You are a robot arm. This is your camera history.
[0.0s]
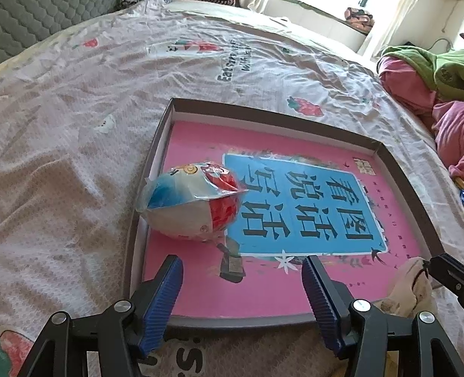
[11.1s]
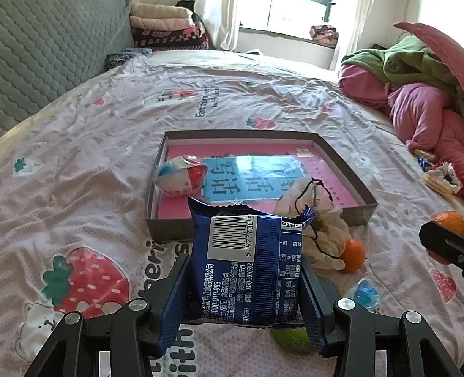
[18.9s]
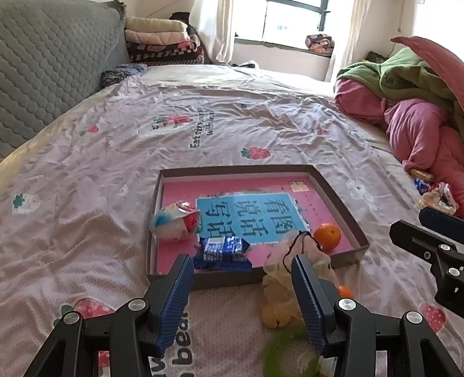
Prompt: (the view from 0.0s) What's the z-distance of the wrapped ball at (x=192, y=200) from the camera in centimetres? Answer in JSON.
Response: {"answer_cm": 13.7}

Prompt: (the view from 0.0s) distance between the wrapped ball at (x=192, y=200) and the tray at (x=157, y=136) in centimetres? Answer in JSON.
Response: {"answer_cm": 9.4}

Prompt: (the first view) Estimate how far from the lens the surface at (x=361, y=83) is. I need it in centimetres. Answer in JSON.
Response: {"answer_cm": 58.3}

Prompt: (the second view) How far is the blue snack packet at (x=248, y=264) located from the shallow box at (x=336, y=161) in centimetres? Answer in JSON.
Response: {"answer_cm": 35.4}

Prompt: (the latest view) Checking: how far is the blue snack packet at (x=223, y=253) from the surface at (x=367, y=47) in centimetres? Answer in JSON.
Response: {"answer_cm": 347.7}

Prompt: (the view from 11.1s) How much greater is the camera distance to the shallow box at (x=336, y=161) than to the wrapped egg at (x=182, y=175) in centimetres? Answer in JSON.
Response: {"answer_cm": 10.3}

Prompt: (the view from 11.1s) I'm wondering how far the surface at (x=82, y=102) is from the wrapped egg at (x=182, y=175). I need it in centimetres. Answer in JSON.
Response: {"answer_cm": 53.8}

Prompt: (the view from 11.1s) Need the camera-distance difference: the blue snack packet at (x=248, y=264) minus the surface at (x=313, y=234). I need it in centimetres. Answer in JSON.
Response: {"answer_cm": -11.8}

